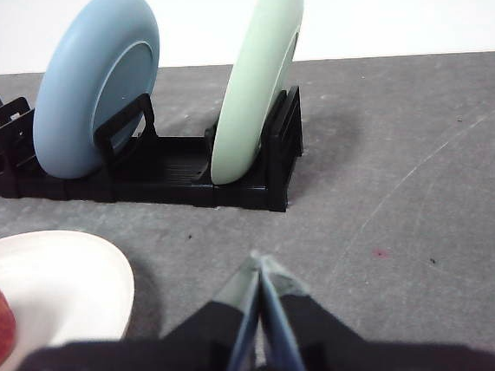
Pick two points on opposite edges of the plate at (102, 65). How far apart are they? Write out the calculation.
Real span ≈ 17.5 cm
Edges: (39, 162), (147, 5)
Span in pixels = √((147 - 39)² + (162 - 5)²) = 191 px
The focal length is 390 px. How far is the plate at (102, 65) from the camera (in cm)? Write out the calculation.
Depth = focal length · real span / span in pixels = 390 · 17.5 / 191 = 35.7 cm
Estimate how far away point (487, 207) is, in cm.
33.1
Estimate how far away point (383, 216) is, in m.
0.337
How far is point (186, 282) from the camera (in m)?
0.299
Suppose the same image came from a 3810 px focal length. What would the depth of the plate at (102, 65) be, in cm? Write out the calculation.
Depth = focal length · real span / span in pixels = 3810 · 17.5 / 191 = 349.1 cm
